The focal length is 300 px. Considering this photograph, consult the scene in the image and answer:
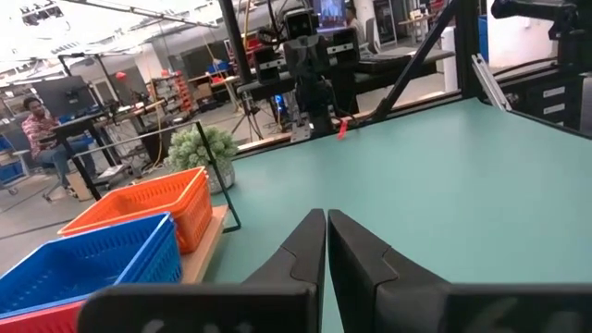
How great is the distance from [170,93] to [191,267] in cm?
375.8

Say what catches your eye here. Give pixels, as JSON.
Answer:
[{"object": "seated person", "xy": [42, 125]}]

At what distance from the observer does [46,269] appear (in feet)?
1.064

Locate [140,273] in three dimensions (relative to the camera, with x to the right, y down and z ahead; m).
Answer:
(-0.134, 0.088, 0.252)

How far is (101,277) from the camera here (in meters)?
0.354

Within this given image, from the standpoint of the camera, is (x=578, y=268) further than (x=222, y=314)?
Yes

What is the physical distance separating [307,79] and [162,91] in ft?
11.364

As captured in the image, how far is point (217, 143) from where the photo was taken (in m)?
0.605

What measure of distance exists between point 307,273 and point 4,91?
4.808 meters

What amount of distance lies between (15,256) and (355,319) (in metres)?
3.074

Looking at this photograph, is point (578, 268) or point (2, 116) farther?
point (2, 116)

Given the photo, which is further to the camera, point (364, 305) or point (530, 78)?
point (530, 78)

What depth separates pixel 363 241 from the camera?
77 mm

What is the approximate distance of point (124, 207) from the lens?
46.9cm

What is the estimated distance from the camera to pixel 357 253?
0.231 feet

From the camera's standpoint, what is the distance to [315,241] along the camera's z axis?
0.077 metres

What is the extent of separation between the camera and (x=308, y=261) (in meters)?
0.066

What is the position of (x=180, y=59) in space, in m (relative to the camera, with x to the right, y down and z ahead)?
(-1.430, -1.332, 3.615)
